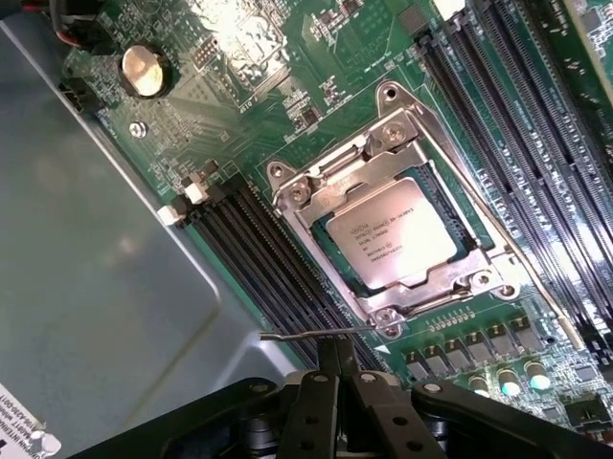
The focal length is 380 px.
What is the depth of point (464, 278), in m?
0.158
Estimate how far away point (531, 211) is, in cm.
13.9
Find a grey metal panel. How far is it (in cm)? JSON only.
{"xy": [85, 287], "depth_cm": 14.4}
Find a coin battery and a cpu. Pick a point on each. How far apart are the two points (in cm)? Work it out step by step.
Coin battery: pixel (146, 70), depth ≈ 15.7 cm
Cpu: pixel (391, 237), depth ≈ 15.4 cm
Gap across the image ≈ 12.4 cm
Depth gap = 15.7 − 15.4 = 0.3 cm
Total distance = √(gap across the image² + depth gap²) = √(12.4² + 0.3²) = 12.4 cm
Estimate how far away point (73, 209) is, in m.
0.154
